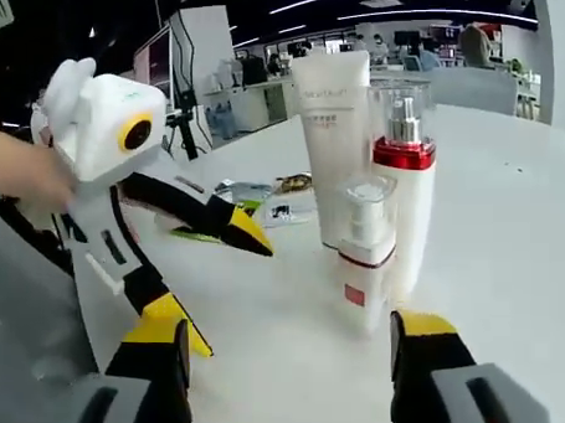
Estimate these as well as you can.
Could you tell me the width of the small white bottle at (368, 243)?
Close to 3.0 cm.

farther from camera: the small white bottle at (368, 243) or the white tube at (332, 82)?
I think the white tube.

